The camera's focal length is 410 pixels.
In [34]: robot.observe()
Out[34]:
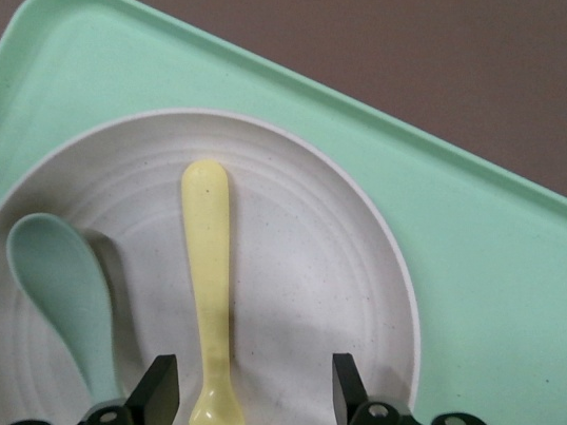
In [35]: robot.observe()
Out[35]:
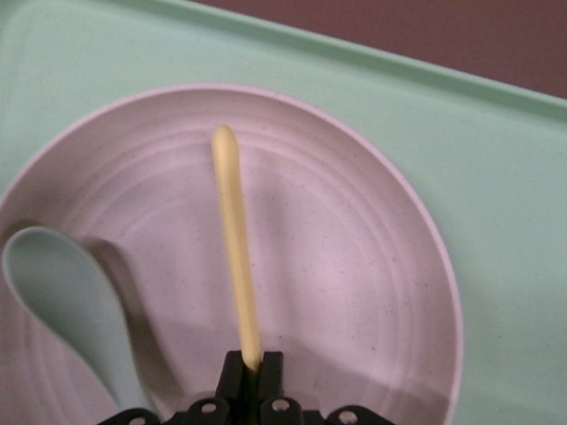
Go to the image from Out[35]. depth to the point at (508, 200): 17.8cm
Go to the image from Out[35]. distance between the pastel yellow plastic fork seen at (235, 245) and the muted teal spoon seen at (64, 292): 7.8cm
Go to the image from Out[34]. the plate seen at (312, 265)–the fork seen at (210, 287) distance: 4.8cm
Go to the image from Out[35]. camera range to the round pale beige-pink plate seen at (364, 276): 17.6cm
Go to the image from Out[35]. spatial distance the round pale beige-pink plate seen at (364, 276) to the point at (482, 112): 8.9cm
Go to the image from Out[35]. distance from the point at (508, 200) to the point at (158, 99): 15.4cm
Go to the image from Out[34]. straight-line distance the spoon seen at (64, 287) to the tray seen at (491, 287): 19.5cm
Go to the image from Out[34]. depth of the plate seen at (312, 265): 19.0cm
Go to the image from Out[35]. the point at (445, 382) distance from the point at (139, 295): 13.2cm
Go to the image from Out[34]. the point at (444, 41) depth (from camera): 20.6cm
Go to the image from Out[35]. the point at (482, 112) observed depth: 18.0cm
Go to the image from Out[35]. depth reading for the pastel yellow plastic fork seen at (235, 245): 15.3cm
